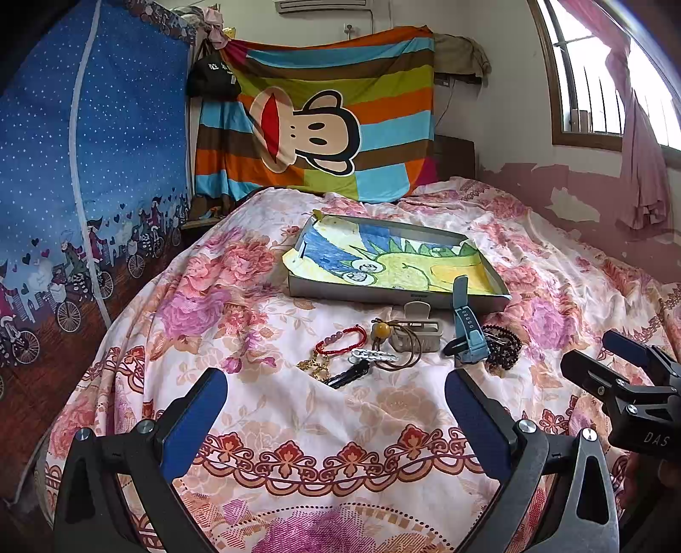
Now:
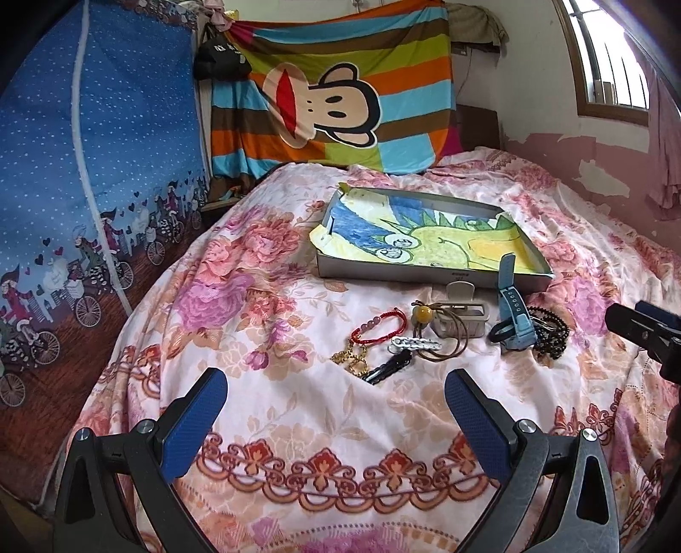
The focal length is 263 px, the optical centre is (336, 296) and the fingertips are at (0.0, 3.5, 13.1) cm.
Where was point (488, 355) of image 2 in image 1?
[441, 366]
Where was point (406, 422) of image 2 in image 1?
[362, 420]
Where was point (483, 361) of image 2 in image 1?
[435, 371]
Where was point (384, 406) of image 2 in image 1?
[343, 406]
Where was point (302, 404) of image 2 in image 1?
[271, 403]
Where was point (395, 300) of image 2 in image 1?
[357, 318]
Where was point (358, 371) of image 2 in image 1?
[320, 377]
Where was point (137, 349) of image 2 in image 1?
[122, 350]
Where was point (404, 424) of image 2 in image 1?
[360, 421]
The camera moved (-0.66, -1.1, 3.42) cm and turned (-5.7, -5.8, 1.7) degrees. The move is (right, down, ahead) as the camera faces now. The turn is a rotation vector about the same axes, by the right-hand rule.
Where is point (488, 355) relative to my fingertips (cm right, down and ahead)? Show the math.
Match in image 1: (441, 366)
Lens distortion: too large to triangulate
Depth by eye ≈ 21.0 cm
Right of the camera ≈ 14.2 cm
Down from the camera ≈ 5.5 cm
Offset = (right, down, depth) - fingertips = (14.2, 5.5, 21.0) - (0.0, 3.5, 13.1) = (14.2, 2.0, 7.9) cm
Between the fingers? no
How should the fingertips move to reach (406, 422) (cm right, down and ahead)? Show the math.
Match in image 1: (362, 420)
Lens distortion: too large to triangulate
Depth by eye ≈ 16.9 cm
Right of the camera ≈ 5.1 cm
Down from the camera ≈ 9.1 cm
Offset = (right, down, depth) - fingertips = (5.1, 9.1, 16.9) - (0.0, 3.5, 13.1) = (5.1, 5.6, 3.8) cm
Between the fingers? no
